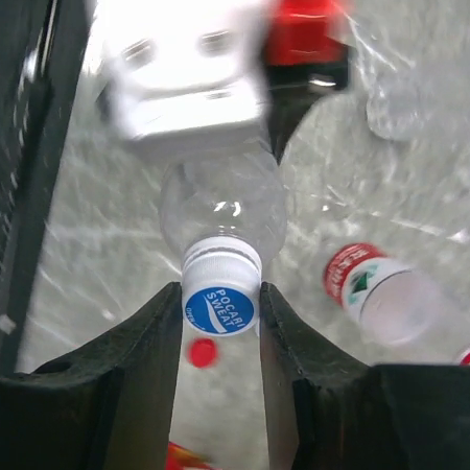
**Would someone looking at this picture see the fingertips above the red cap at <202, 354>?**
Yes.

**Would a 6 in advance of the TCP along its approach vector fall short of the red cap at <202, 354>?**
No.

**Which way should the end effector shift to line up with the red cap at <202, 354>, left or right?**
Left.

